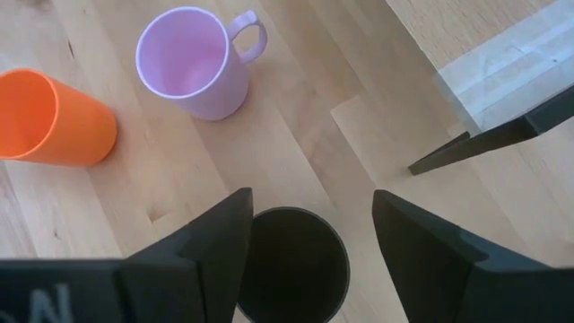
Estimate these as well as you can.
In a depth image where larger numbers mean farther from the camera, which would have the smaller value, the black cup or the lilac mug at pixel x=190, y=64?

the black cup

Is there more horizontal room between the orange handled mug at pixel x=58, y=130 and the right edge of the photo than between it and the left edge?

yes

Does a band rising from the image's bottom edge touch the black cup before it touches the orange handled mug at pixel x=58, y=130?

yes

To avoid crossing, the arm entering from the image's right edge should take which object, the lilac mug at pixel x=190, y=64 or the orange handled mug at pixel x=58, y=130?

the lilac mug

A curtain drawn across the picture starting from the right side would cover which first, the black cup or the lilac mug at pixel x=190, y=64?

the black cup

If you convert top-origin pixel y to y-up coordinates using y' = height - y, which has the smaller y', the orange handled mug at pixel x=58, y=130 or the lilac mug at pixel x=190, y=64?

the orange handled mug

